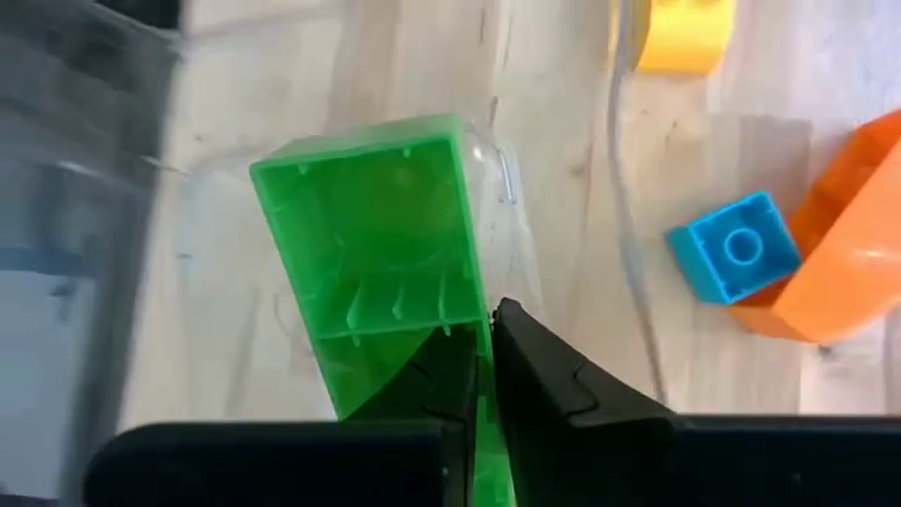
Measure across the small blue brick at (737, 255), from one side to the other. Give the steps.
Physical size ≈ 3.1 cm
Edges: (715, 210), (755, 290)
Size in the image = sqrt((755 - 715)^2 + (290 - 210)^2) = 89 px
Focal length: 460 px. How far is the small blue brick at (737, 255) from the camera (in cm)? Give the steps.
Distance = focal length * physical size / size in the image = 460 * 3.1 / 89 = 16.0 cm
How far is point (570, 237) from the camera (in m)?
0.19
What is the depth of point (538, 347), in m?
0.08
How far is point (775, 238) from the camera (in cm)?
16.5
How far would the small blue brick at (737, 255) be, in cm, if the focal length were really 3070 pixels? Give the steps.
Distance = focal length * physical size / size in the image = 3070 * 3.1 / 89 = 106.9 cm
